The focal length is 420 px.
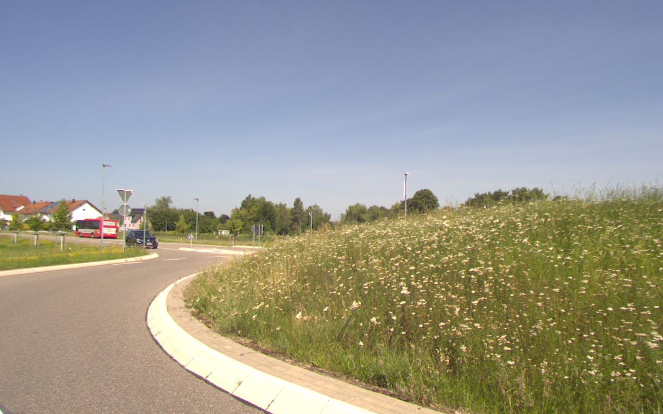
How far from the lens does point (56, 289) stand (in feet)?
35.7

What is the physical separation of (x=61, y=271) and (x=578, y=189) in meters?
17.1

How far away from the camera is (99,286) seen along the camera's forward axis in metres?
11.2

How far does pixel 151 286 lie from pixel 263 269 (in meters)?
4.25

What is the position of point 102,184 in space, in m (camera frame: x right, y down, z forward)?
(-17.96, -1.71, 33.57)

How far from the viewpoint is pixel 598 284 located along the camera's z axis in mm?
4989

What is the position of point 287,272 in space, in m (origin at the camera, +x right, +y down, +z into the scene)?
(-0.77, 1.13, 7.51)

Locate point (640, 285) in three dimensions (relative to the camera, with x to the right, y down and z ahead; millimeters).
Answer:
(3205, 787, 4290)

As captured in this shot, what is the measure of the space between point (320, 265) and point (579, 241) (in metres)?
3.92

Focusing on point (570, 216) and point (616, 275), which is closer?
point (616, 275)

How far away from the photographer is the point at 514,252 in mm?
6009

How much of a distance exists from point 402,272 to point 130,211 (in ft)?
67.8

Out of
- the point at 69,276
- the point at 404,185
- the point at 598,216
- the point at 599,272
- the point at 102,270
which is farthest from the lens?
the point at 404,185

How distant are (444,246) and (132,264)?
58.6ft

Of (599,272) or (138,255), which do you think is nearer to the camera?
(599,272)

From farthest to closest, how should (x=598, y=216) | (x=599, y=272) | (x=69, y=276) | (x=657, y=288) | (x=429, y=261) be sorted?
(x=69, y=276) > (x=598, y=216) > (x=429, y=261) > (x=599, y=272) > (x=657, y=288)

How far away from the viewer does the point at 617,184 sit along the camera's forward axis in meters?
8.72

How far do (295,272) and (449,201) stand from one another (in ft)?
19.1

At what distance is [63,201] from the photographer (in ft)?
117

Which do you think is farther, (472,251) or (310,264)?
(310,264)

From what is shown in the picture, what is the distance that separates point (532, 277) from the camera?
191 inches

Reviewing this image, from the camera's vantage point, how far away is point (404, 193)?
36057 millimetres

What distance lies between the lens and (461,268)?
5471 mm
